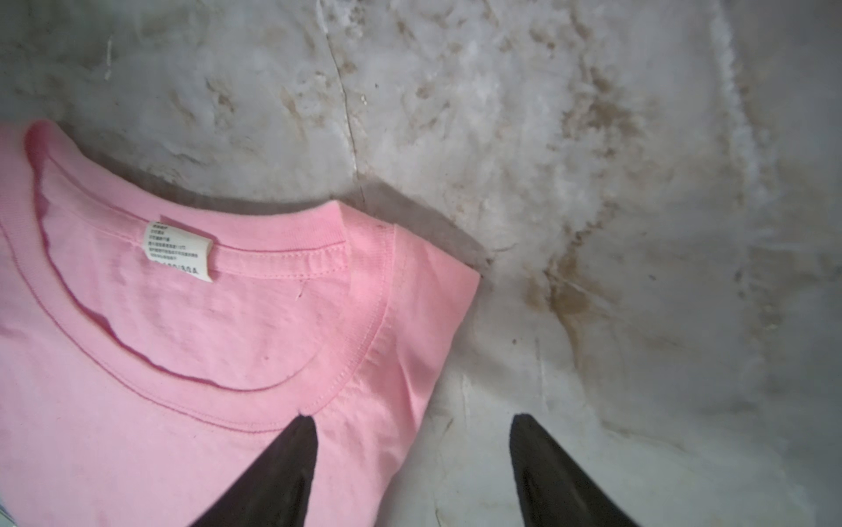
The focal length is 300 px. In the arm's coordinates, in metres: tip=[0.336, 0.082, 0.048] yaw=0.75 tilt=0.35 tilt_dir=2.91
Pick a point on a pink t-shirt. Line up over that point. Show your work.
Pink t-shirt: pixel (159, 370)
Where the gripper would land: (430, 378)
Offset right in the image ≈ -0.133 m
Offset up in the image ≈ -0.008 m (measured in the arm's xy plane; from this camera angle, the point appears above the landing spot)
Image right, in the arm's axes = (cos(yaw), sin(yaw)) = (cos(0.75), sin(0.75)) = (0.732, 0.682)
Image up, in the arm's axes = (-sin(yaw), cos(yaw)) = (-0.682, 0.732)
Move = offset right × image right + offset up × image up = -0.133 × (0.732, 0.682) + (-0.008) × (-0.682, 0.732) = (-0.092, -0.097) m
New position = tip + move = (0.336, 0.082) + (-0.092, -0.097) = (0.244, -0.015) m
Length of the move = √((-0.092)² + (-0.097)²) = 0.134 m
Lined up to begin with (within 0.02 m)? 0.134 ≥ 0.02, so no
